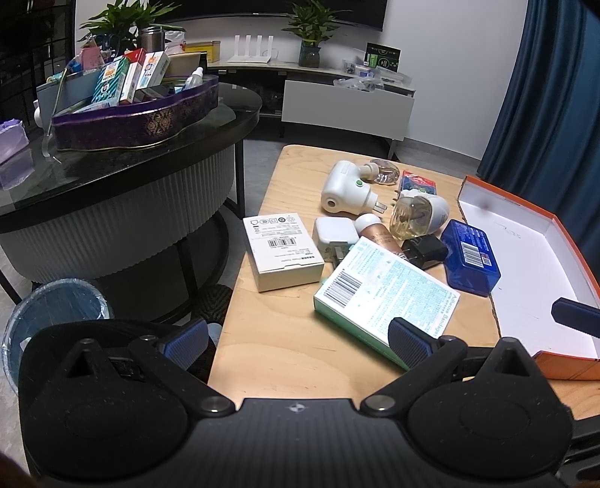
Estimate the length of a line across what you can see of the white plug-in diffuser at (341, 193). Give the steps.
True size ≈ 5.9 cm
Opposite edges: (320, 205), (364, 182)
Apparent size = √((364 - 320)² + (205 - 182)²) = 50 px
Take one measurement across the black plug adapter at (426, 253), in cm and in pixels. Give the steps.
True size ≈ 3.5 cm
Opposite edges: (419, 236), (431, 266)
Apparent size = √((431 - 419)² + (266 - 236)²) = 32 px
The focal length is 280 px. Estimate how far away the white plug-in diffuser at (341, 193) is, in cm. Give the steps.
Distance = focal length × true size / apparent size = 280 × 5.9 / 50 = 33.0 cm
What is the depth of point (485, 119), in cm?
139.4
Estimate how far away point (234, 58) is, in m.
1.229
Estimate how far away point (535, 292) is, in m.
0.276
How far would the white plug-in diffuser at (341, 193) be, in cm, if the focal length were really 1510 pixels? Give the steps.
Distance = focal length × true size / apparent size = 1510 × 5.9 / 50 = 178.2 cm
